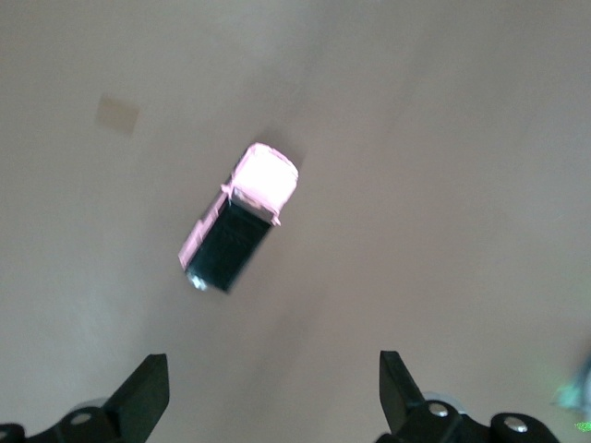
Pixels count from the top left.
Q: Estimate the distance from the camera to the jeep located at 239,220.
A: 29.0 centimeters
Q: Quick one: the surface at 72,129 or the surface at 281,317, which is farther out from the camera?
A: the surface at 281,317
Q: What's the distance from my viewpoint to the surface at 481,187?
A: 37.4 centimeters
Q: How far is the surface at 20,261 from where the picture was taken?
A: 29.7 centimeters
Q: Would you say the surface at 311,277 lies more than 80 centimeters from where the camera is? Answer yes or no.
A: no
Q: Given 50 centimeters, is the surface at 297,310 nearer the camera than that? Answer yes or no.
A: yes
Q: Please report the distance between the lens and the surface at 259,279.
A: 34.7 centimeters
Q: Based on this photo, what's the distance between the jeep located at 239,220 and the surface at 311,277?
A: 10.8 centimeters
